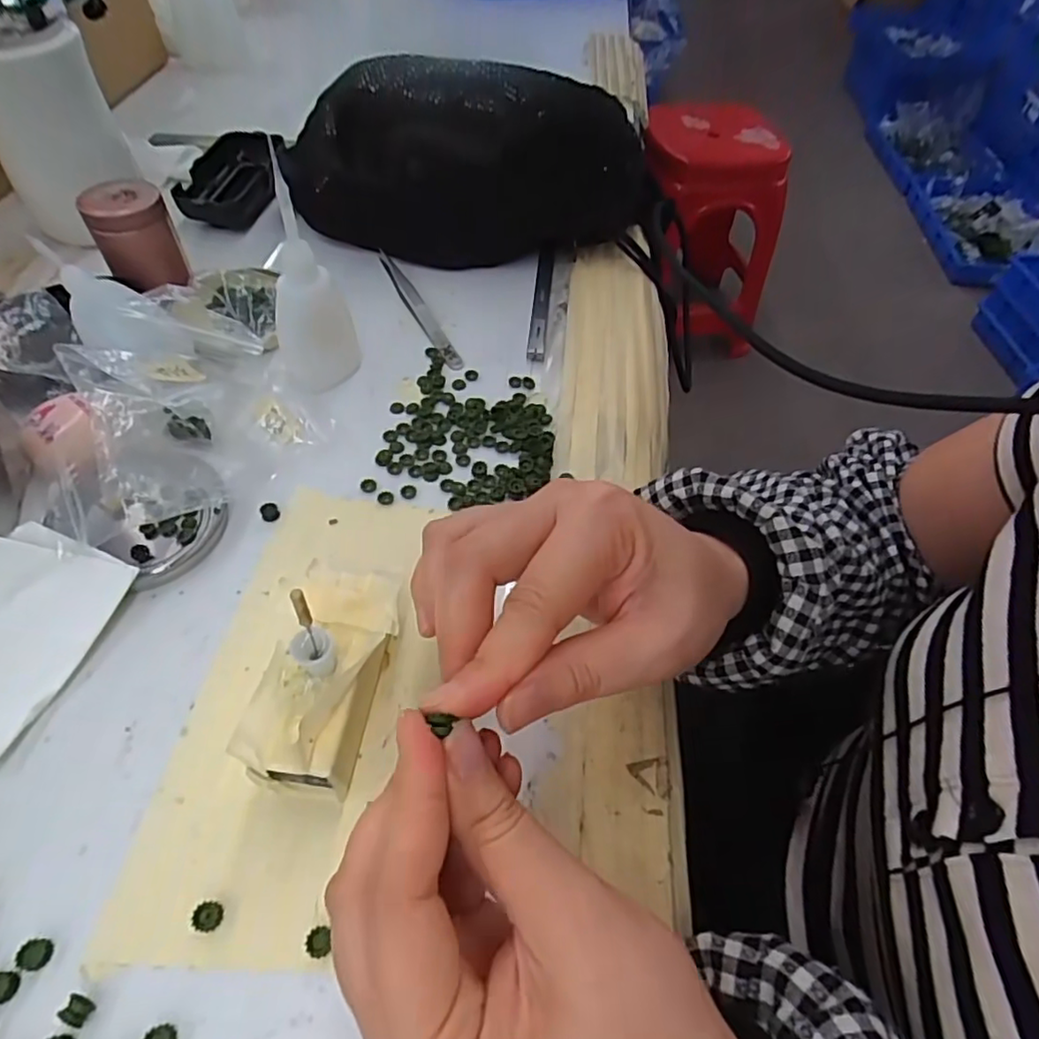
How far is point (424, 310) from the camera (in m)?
0.406
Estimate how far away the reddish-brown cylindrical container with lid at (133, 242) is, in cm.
37.4
